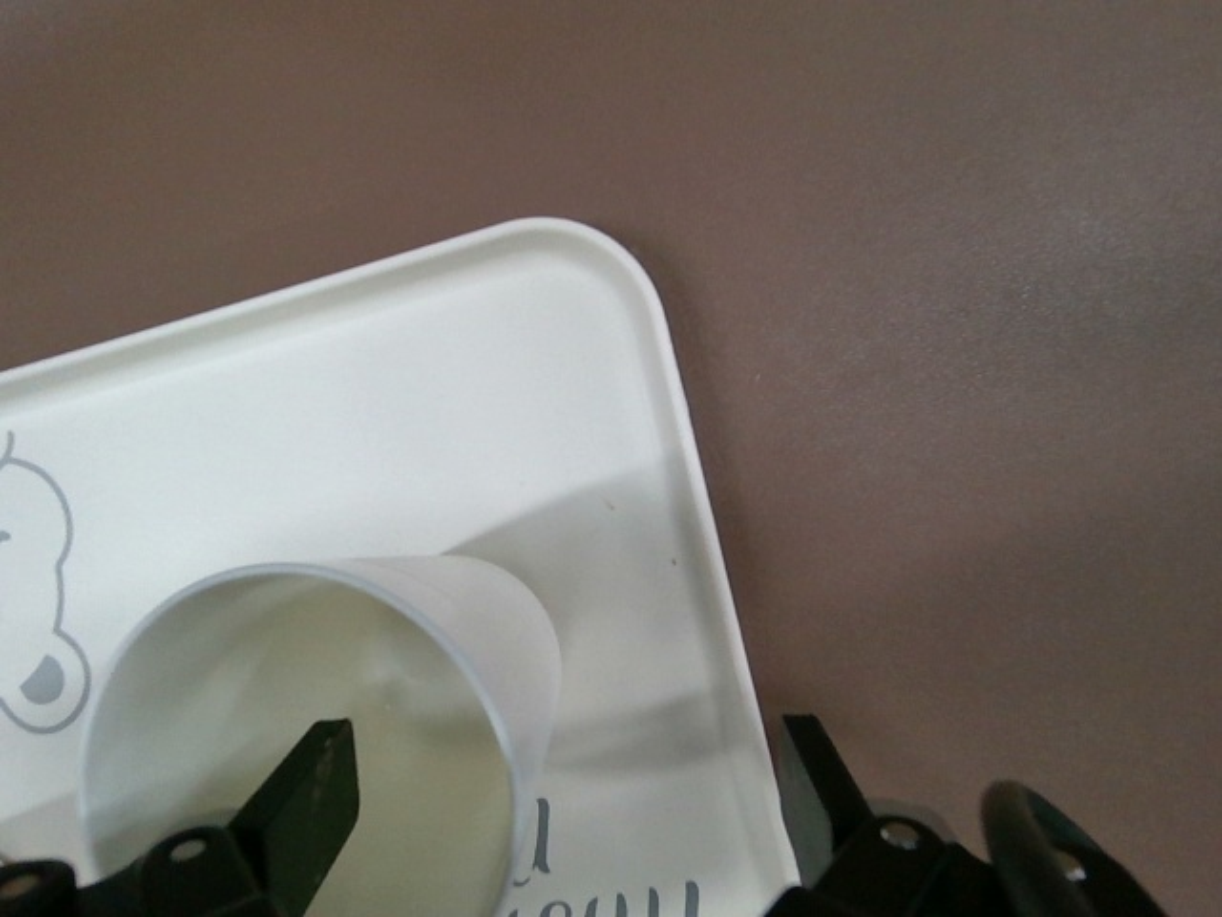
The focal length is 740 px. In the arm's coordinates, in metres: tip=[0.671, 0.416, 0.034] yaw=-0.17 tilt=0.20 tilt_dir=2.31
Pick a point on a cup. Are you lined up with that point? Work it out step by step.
Cup: at (231, 715)
Going straight down, the gripper lands at: (567, 730)
Gap right in the image ≈ -0.071 m
Gap up in the image ≈ 0.006 m
Image right, in the arm's axes = (cos(yaw), sin(yaw)) = (cos(-0.17), sin(-0.17)) = (0.986, -0.169)
Image up, in the arm's axes = (-sin(yaw), cos(yaw)) = (0.169, 0.986)
Move = gap right * image right + gap up * image up = -0.071 * (0.986, -0.169) + 0.006 * (0.169, 0.986) = (-0.069, 0.018) m
New position = tip + move = (0.671, 0.416) + (-0.069, 0.018) = (0.602, 0.434) m
Length of the move = sqrt((-0.069)^2 + 0.018^2) = 0.071 m
Lined up (within 0.02 m)? 0.071 >= 0.02, so no
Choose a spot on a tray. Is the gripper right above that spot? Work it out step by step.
Tray: at (472, 392)
Going straight down, the gripper lands at: (567, 730)
Gap right in the image ≈ -0.032 m
Gap up in the image ≈ 0.079 m
Image right, in the arm's axes = (cos(yaw), sin(yaw)) = (cos(-0.17), sin(-0.17)) = (0.986, -0.169)
Image up, in the arm's axes = (-sin(yaw), cos(yaw)) = (0.169, 0.986)
Move = gap right * image right + gap up * image up = -0.032 * (0.986, -0.169) + 0.079 * (0.169, 0.986) = (-0.018, 0.083) m
New position = tip + move = (0.671, 0.416) + (-0.018, 0.083) = (0.653, 0.499) m
Length of the move = sqrt((-0.018)^2 + 0.083^2) = 0.085 m
Lined up (within 0.02 m)? 0.085 >= 0.02, so no
